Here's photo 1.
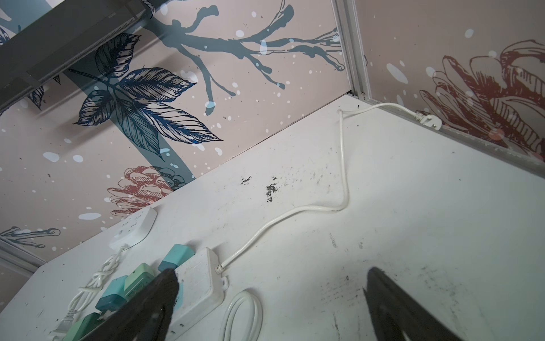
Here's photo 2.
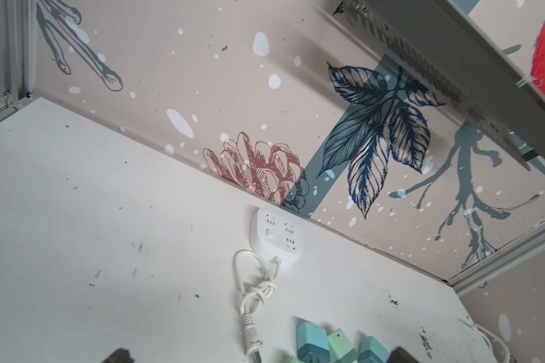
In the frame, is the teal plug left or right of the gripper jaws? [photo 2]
right
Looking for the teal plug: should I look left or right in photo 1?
left
